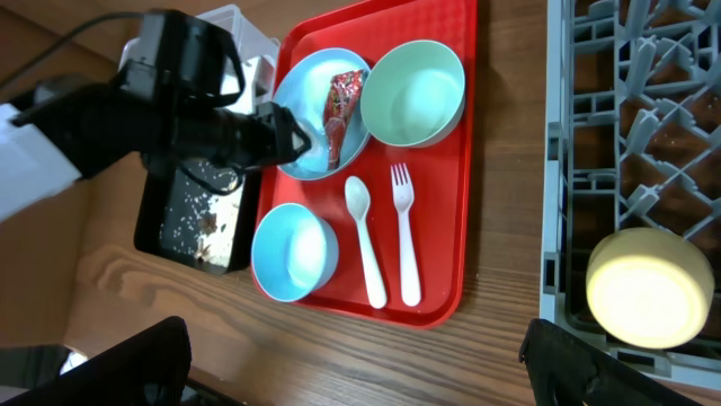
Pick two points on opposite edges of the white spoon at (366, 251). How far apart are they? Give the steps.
True size ≈ 15.8 cm
Edges: (354, 175), (376, 307)
Size in the image = √((376 - 354)² + (307 - 175)²) = 134 px
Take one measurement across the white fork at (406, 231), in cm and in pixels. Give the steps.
True size ≈ 16.1 cm
Edges: (400, 163), (413, 306)
Size in the image = √((413 - 400)² + (306 - 163)²) = 144 px
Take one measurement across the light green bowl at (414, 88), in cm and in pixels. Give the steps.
True size ≈ 11.3 cm
Edges: (412, 42), (412, 146)
Size in the image = 146 - 42 = 104 px
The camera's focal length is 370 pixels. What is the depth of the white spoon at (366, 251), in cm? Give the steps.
Distance from the camera = focal length · true size / size in the image = 370 · 15.8 / 134 = 43.6 cm
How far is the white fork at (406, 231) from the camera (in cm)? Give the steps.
Distance from the camera = focal length · true size / size in the image = 370 · 16.1 / 144 = 41.4 cm
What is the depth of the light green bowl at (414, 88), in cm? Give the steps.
Distance from the camera = focal length · true size / size in the image = 370 · 11.3 / 104 = 40.2 cm
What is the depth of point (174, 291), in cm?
62.8
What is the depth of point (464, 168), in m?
0.38
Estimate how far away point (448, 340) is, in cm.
37.6
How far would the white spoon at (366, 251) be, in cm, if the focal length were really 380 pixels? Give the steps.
Distance from the camera = focal length · true size / size in the image = 380 · 15.8 / 134 = 44.8 cm
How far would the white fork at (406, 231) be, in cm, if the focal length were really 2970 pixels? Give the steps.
Distance from the camera = focal length · true size / size in the image = 2970 · 16.1 / 144 = 332.1 cm
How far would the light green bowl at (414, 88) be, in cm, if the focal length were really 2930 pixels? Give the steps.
Distance from the camera = focal length · true size / size in the image = 2930 · 11.3 / 104 = 318.4 cm
